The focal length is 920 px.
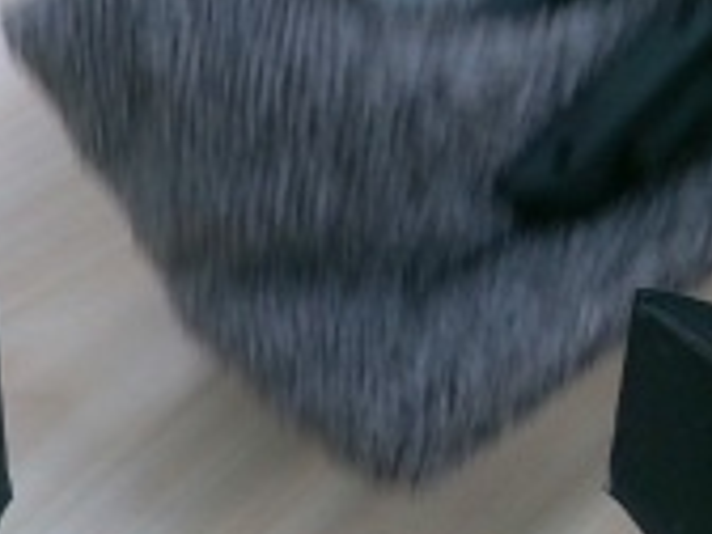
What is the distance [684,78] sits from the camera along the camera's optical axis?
151mm

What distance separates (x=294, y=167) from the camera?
0.144 metres

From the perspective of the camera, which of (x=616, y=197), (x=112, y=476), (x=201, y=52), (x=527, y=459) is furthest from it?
(x=527, y=459)

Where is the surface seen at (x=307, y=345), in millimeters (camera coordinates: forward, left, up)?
(147, 8, -13)

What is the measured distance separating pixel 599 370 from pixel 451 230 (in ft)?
0.315

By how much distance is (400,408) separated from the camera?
14.1 centimetres

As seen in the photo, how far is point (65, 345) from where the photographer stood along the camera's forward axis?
203mm

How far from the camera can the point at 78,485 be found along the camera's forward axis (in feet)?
0.605

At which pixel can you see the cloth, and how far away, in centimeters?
(341, 184), 14.6 centimeters

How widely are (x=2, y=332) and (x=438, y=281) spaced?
106mm

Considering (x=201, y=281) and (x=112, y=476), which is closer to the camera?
(x=201, y=281)

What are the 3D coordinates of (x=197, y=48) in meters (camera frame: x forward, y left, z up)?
(0.137, 0.024, 0.033)

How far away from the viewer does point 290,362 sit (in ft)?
0.483

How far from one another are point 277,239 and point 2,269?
3.80 inches

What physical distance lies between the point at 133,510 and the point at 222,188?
0.257 ft

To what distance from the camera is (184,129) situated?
5.56 inches

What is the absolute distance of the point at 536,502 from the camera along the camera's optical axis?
0.207 meters
